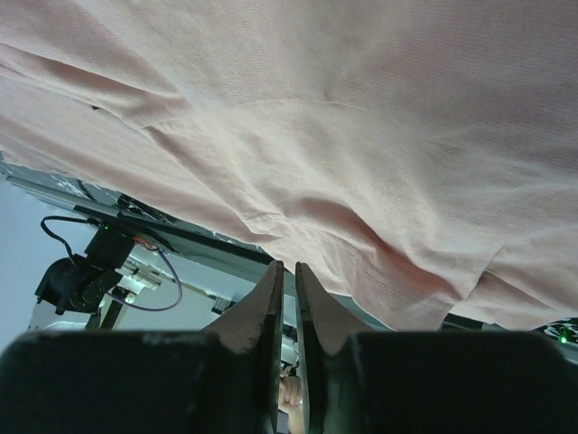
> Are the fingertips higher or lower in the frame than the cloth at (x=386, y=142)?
Lower
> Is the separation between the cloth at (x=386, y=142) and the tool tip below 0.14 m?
Yep
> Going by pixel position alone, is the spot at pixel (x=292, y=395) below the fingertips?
Yep
